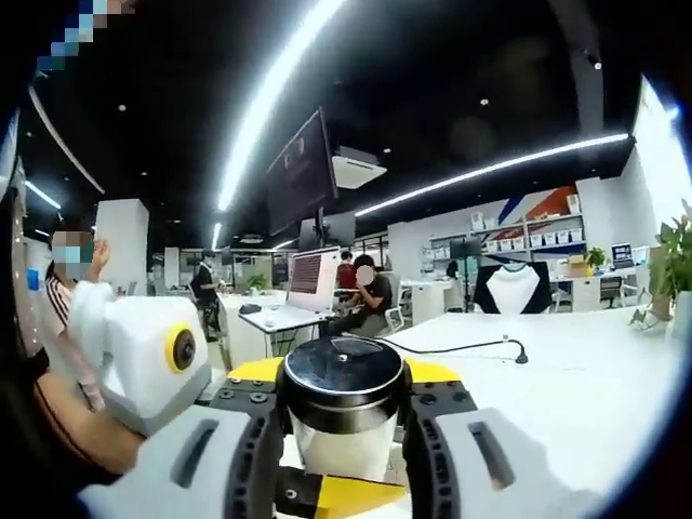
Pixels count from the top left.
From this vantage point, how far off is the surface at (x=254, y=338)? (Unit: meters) 1.85 metres.
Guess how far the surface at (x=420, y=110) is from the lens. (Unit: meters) 2.05 metres.
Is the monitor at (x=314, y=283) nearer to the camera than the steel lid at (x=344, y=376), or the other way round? The steel lid.
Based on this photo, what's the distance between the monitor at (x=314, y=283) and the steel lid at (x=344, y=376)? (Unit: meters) 0.79 metres.
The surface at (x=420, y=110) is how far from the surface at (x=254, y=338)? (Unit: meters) 2.90 metres.
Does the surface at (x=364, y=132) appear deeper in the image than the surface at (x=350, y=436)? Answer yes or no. Yes.
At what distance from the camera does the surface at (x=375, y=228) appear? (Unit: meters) 5.98 metres.
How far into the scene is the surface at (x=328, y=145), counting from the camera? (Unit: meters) 0.66 metres.
